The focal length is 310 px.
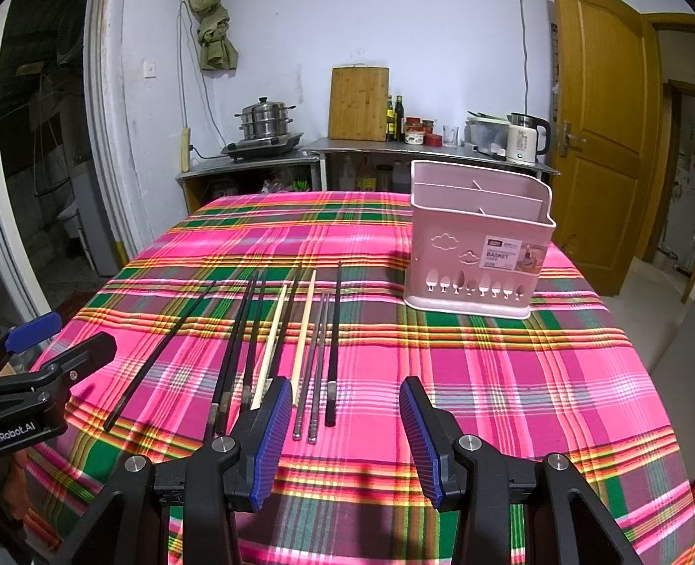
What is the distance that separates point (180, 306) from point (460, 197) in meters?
0.345

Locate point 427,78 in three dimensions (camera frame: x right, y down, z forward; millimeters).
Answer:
(441, -1142, 1386)

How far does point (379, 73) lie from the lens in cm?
137.3

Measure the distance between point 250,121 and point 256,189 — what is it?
0.372 m

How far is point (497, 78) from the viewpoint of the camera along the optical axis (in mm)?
1303

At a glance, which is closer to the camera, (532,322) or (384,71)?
(532,322)

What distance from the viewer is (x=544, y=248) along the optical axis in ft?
0.839

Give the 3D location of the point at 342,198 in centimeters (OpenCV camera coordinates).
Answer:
(-1.2, -18.5, 66.2)

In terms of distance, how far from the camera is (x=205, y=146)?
1519mm

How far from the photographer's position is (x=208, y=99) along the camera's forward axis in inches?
56.32

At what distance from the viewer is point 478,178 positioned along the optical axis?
32.3 cm

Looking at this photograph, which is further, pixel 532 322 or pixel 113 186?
pixel 113 186

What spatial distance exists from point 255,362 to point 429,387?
15.4 cm

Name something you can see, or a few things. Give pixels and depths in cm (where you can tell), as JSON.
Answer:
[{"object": "table", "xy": [519, 382], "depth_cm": 22.7}, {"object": "pink utensil basket", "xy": [477, 246], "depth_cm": 27.3}, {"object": "wooden door", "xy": [599, 123]}]

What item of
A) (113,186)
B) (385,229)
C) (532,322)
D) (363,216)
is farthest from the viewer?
(113,186)

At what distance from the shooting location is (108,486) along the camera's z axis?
0.152ft

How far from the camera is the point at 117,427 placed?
189 millimetres

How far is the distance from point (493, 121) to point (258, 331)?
4.966ft
